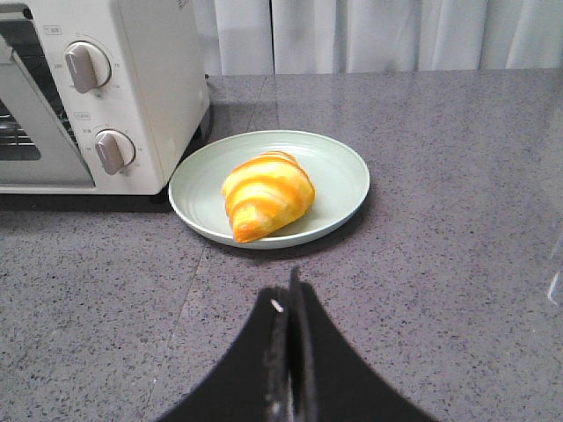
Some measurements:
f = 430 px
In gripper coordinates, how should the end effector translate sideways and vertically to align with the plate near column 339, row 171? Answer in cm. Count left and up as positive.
(-5.9, -5.9)
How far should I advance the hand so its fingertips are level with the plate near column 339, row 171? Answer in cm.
33.7
